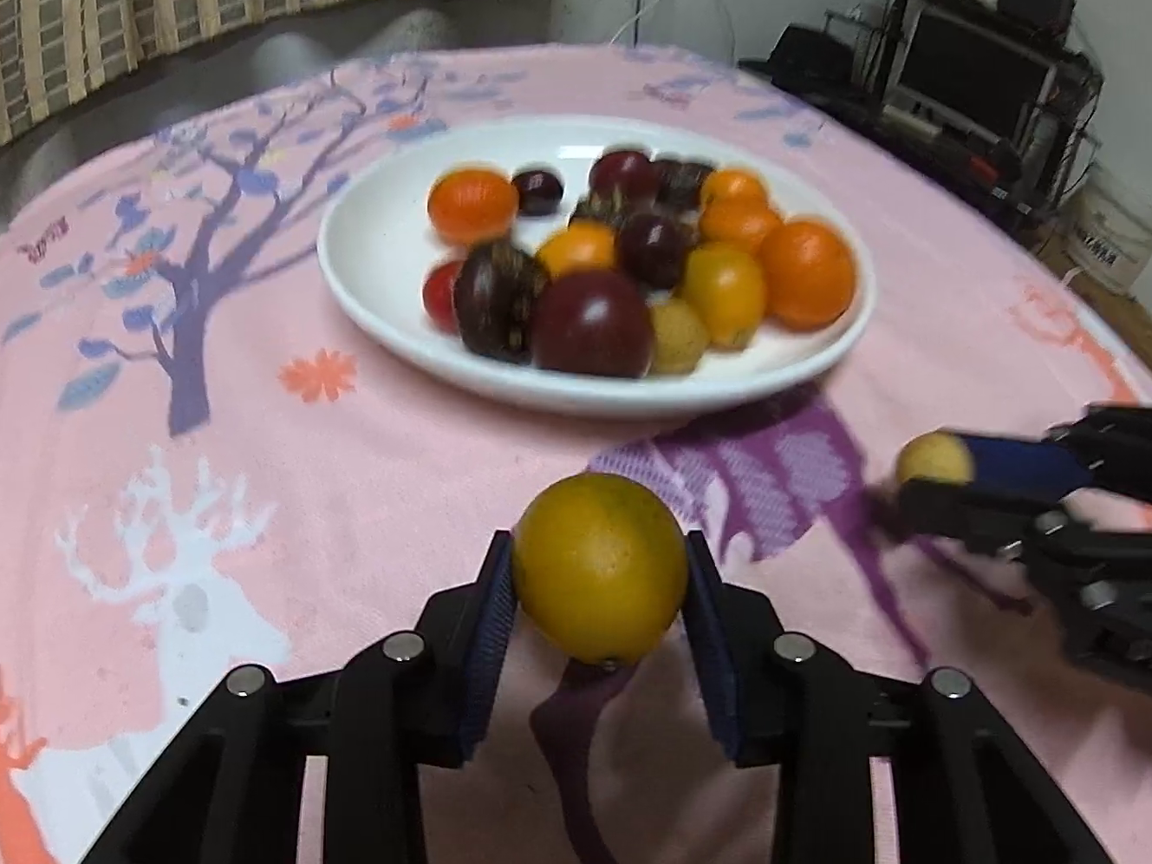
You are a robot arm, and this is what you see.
Question: In a list sorted by increasing x-coordinate, would an object exactly at the image centre come after or before the pink cloth at (172, 473)? Format: JSON
Answer: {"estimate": "after"}

Question: With sorted(objs, key=lambda o: -o.x), would the pink cloth at (172, 473) appear before or after a detection at the image's centre column? Format: JSON
Answer: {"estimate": "after"}

